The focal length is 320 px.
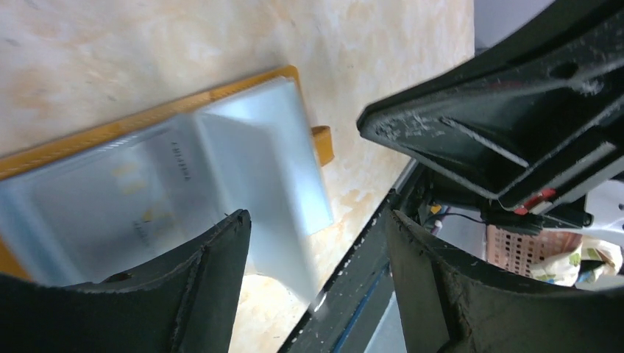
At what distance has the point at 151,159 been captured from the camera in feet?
0.415

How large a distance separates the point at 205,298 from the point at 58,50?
97 mm

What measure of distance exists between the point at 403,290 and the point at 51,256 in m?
0.124

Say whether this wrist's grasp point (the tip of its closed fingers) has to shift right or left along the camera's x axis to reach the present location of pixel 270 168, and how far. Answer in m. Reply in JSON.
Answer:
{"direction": "left", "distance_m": 0.025}

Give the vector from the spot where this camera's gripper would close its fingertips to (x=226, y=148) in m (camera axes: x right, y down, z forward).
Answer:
(-0.044, -0.033, 0.006)

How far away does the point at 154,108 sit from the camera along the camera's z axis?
0.134 metres

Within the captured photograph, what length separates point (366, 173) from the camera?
28.9 centimetres

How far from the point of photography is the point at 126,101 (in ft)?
0.413

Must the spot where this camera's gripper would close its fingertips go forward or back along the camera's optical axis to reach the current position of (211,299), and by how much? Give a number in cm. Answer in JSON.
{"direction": "back", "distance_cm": 5.2}

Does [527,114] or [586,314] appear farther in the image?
[527,114]

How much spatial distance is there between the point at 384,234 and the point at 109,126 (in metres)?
0.271

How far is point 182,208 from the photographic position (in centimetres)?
14.0

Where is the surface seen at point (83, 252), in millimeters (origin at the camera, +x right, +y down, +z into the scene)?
(-83, 27, 112)

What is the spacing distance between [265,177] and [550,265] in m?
0.754

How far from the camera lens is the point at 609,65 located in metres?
0.113

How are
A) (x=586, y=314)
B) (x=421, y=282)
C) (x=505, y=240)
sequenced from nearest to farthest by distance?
(x=586, y=314)
(x=421, y=282)
(x=505, y=240)

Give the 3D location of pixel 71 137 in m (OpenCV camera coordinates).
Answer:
(-0.088, -0.014, 0.112)

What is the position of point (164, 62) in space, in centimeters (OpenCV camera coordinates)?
(-6.5, -4.9, 13.5)

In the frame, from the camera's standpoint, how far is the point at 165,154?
0.132 metres

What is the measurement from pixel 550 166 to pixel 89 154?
18.7 centimetres

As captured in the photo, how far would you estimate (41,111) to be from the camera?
106 mm

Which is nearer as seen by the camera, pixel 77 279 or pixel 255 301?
pixel 77 279

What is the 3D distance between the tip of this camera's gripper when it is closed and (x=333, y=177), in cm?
10.2

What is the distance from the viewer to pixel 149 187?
0.127 m

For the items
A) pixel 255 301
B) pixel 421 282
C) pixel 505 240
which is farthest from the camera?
pixel 505 240

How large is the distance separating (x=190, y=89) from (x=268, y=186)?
0.060 metres

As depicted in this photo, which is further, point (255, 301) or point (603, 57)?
point (255, 301)
